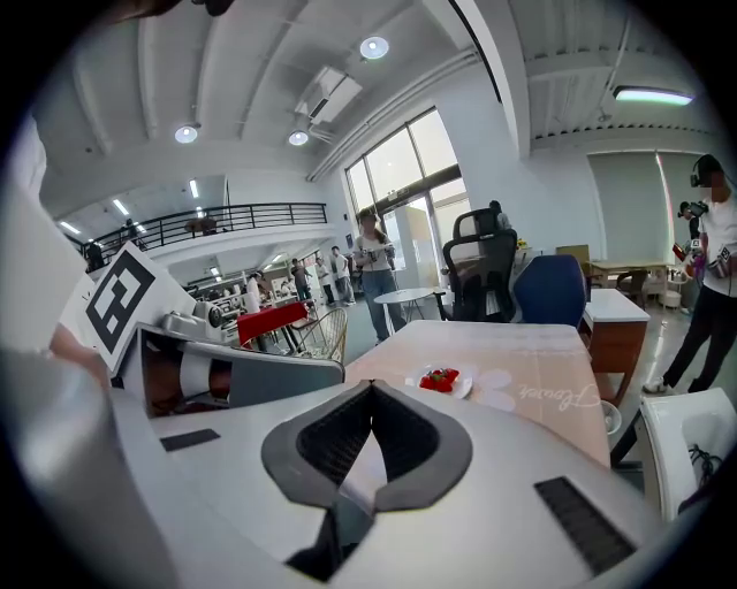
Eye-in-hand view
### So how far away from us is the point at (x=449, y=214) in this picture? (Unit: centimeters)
365.5 centimeters.

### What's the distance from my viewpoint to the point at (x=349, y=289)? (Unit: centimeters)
476.8 centimeters.

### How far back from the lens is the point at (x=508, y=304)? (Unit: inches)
41.0 inches.

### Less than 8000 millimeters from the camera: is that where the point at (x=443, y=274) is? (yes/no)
Yes.

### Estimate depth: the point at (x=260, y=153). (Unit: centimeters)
413.0 centimeters.

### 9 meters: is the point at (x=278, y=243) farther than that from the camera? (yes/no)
No.

